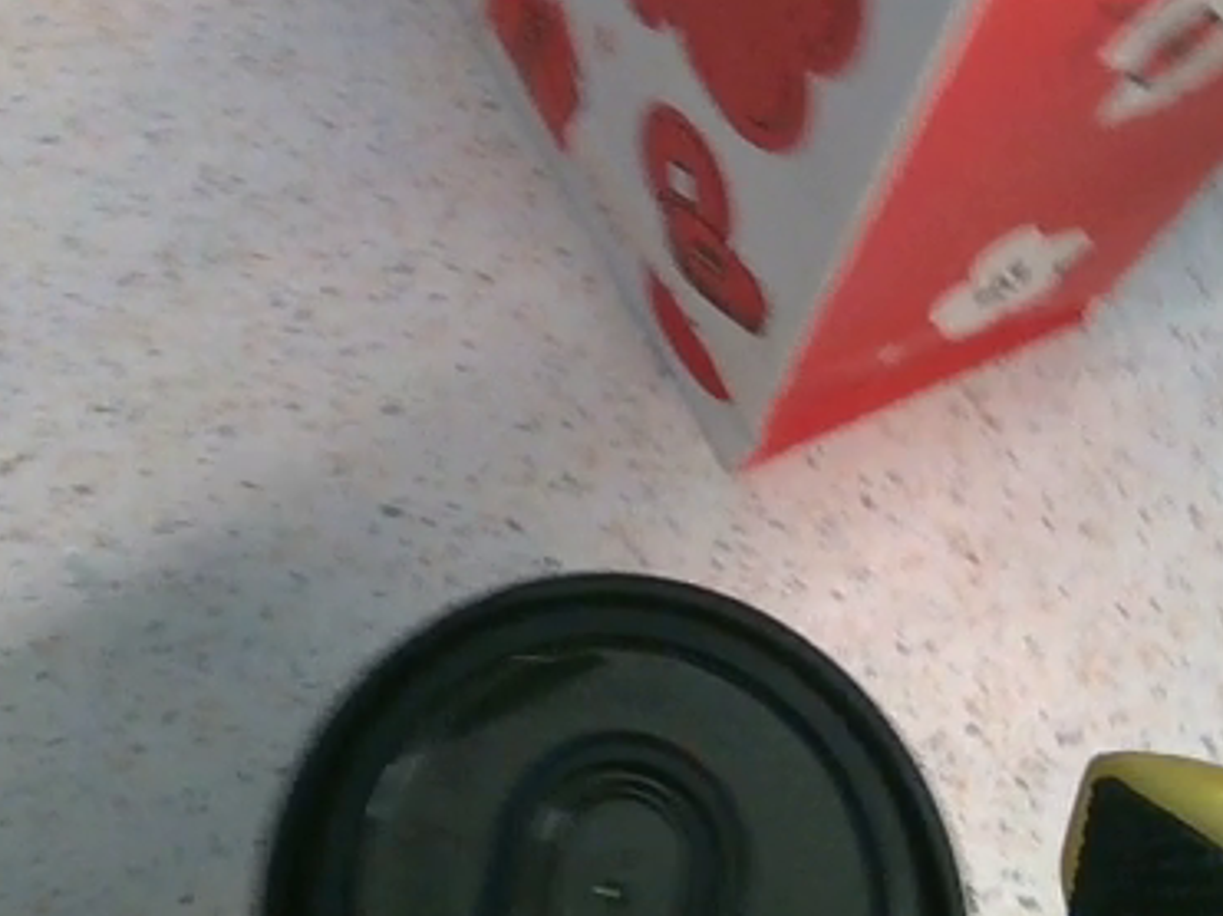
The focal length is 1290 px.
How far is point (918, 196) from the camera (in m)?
0.215
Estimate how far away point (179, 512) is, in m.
0.301
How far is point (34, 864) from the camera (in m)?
0.264
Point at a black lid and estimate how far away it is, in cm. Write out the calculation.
Location: (614, 871)
Opposite edges: (271, 856), (951, 856)
Apparent span = 951 − 271 = 680 px
Physical span ≈ 8.6 cm
Distance from the camera = focal length × physical span / apparent span = 1290 × 8.6 / 680 = 16.3 cm
